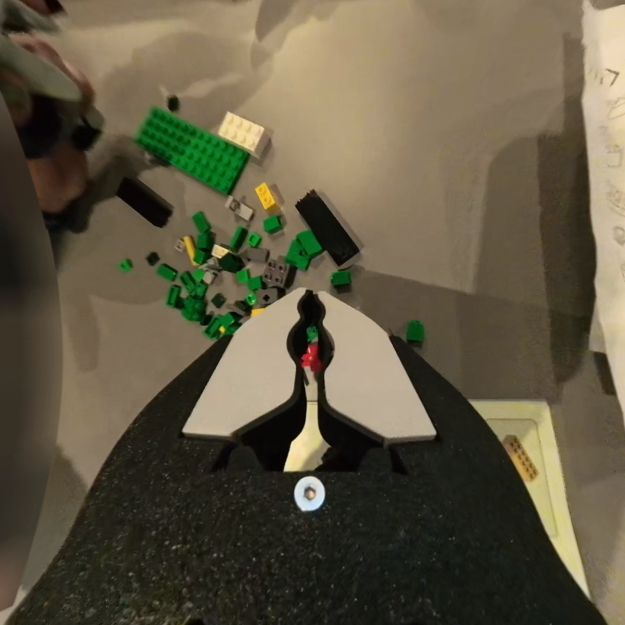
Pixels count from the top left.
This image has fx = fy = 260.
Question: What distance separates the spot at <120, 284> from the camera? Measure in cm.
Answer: 22.1 cm

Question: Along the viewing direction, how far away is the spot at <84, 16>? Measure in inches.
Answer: 9.2 in

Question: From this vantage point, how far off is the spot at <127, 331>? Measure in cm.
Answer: 21.8 cm

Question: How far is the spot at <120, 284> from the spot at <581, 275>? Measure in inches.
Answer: 12.2 in

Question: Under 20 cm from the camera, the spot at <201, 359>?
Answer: Yes

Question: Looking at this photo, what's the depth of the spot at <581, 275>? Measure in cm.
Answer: 13.2 cm

